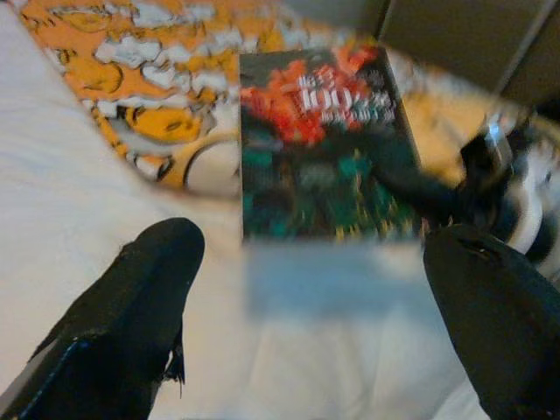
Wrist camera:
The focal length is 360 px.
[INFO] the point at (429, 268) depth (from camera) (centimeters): 9.8
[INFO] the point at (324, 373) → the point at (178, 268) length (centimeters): 26.5
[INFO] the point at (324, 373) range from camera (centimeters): 31.0
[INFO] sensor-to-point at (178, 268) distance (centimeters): 8.5
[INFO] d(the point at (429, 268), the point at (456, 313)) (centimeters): 1.7
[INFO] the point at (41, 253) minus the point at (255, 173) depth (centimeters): 6.1
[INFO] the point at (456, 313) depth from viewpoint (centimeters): 8.3
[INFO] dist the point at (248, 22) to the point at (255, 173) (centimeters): 83.0
